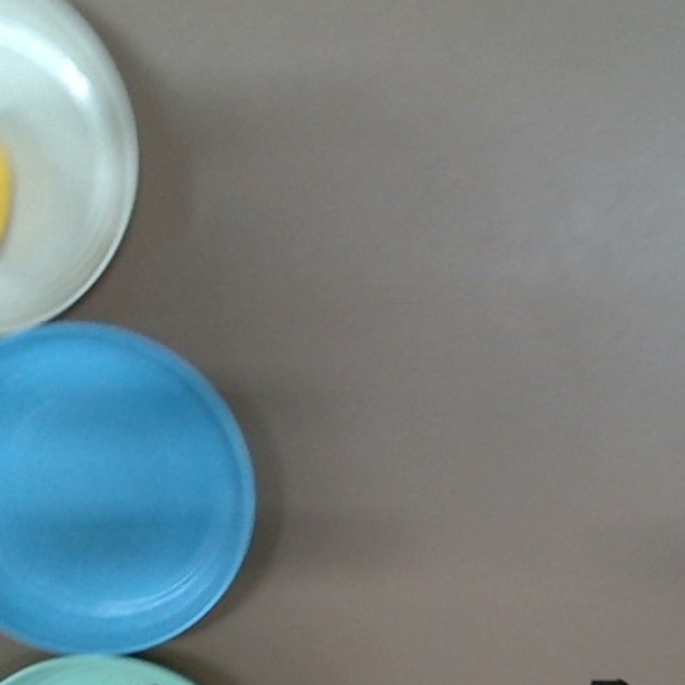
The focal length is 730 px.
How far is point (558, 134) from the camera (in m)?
0.409
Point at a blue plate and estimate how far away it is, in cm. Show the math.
Position in the image: (81, 483)
Opposite edges: (82, 323), (82, 652)
Size in pixels = 652 - 323 = 329 px
Physical size ≈ 19.7 cm
Depth = focal length × physical size / size in pixels = 730 × 19.7 / 329 = 43.7 cm
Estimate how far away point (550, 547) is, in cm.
45.0
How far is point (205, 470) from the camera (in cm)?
43.2
